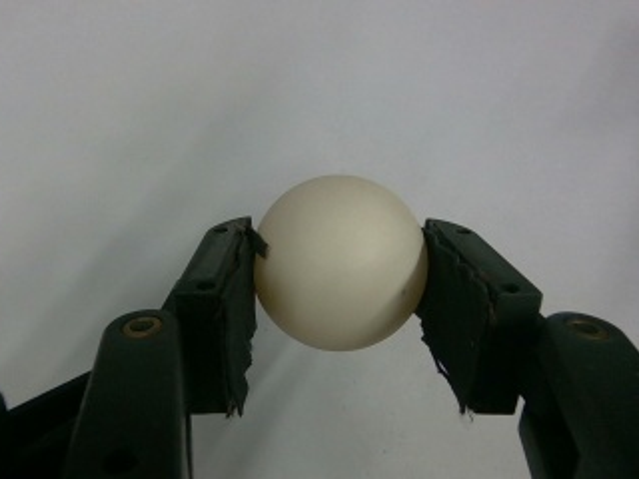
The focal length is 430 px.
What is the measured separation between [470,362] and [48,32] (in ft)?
0.703

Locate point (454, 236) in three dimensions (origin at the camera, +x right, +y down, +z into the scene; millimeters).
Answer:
(26, -1, 86)

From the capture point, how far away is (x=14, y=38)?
18.0 centimetres

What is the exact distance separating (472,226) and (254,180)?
9.4cm

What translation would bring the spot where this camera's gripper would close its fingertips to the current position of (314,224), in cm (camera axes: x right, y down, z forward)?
(-0.5, -0.9, -3.3)

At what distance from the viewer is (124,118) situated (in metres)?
0.178

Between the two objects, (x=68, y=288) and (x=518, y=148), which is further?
(x=518, y=148)

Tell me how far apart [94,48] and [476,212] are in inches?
7.16

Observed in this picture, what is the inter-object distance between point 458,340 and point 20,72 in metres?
0.203

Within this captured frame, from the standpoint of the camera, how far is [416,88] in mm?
202

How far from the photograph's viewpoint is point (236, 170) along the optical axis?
7.04 inches

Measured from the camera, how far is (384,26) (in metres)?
0.209

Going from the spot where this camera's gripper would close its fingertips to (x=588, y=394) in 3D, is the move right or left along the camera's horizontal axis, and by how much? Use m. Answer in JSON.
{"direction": "right", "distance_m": 0.026}

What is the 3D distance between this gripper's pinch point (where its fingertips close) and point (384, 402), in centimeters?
7.6

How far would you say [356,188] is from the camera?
0.283 feet

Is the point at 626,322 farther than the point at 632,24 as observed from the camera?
No

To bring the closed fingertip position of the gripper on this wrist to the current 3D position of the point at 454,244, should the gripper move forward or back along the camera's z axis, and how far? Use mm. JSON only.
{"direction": "back", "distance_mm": 31}

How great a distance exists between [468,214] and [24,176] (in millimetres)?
183

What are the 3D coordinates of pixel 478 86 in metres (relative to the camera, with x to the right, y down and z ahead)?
(0.074, -0.072, 0.207)

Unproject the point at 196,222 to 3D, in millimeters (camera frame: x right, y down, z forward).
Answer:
(-49, -7, 171)

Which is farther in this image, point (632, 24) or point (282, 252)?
point (632, 24)

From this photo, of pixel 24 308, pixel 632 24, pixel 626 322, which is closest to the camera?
pixel 24 308

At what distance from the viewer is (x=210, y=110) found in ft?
0.606

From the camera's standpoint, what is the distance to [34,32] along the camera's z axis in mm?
183

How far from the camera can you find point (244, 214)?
0.175 m

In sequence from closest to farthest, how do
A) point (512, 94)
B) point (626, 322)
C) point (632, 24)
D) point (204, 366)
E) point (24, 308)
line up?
point (204, 366)
point (24, 308)
point (626, 322)
point (512, 94)
point (632, 24)

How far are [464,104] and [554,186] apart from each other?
0.179 ft
